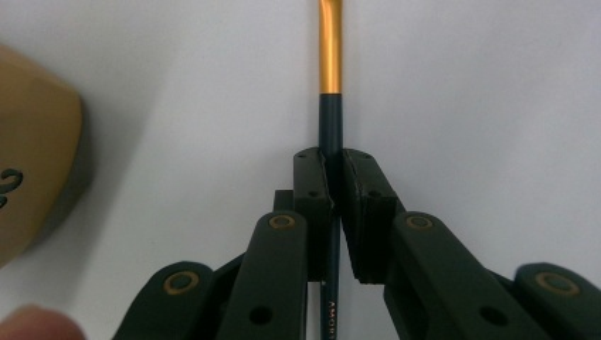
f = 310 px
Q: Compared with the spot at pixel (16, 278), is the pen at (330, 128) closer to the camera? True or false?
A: True
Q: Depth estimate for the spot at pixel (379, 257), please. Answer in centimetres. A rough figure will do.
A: Roughly 8 cm.
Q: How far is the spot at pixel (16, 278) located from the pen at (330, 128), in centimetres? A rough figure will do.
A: It's about 13 cm.
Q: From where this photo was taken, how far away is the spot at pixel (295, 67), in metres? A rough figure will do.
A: Somewhere near 0.11 m.
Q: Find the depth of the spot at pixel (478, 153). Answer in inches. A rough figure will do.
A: Maybe 4 in.
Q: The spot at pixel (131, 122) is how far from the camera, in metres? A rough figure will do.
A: Approximately 0.11 m.
